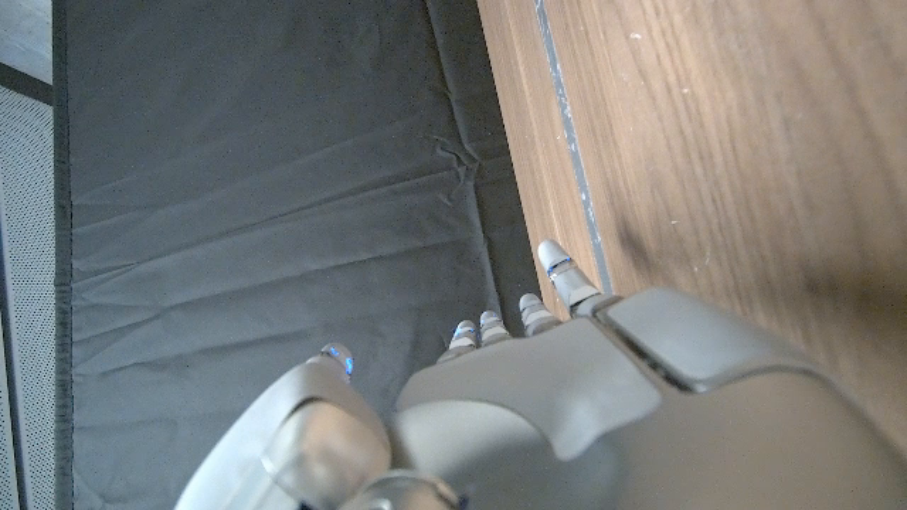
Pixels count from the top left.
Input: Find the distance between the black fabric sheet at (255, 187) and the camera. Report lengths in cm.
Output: 56.5 cm
